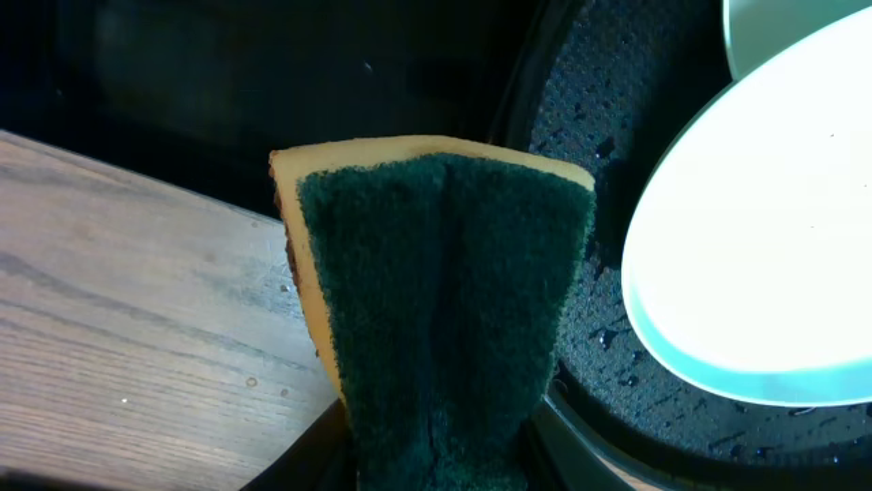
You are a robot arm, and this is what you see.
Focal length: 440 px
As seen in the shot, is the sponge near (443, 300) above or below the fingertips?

above

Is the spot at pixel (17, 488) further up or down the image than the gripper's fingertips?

down

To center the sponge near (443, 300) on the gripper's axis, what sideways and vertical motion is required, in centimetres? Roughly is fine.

0 centimetres to the right / 3 centimetres up

